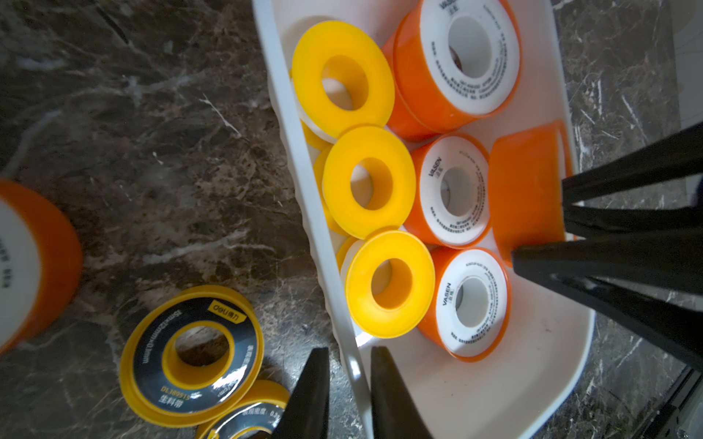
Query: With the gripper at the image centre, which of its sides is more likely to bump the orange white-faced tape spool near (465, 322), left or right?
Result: right
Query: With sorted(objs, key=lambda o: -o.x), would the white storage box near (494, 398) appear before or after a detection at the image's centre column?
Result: before
